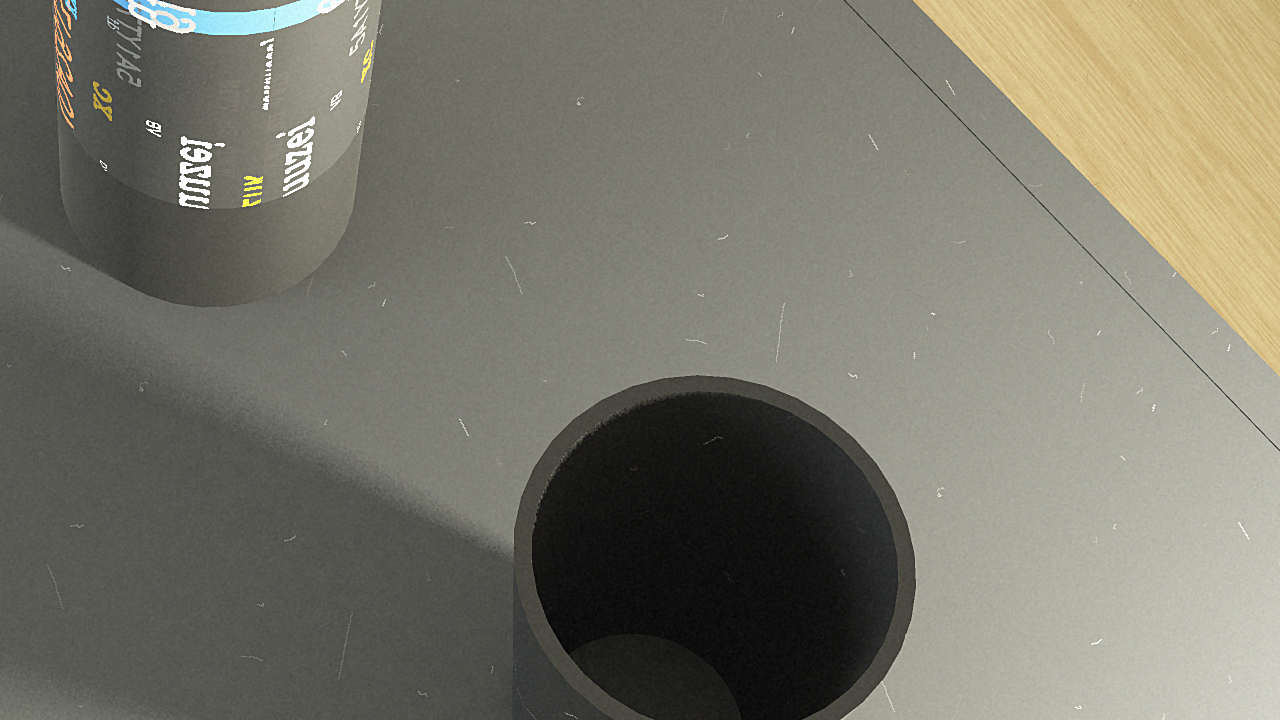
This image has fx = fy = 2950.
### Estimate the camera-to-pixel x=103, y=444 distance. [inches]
22.6 in

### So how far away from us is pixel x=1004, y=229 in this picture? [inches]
24.7 in

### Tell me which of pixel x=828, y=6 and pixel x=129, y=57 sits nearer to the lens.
pixel x=129, y=57

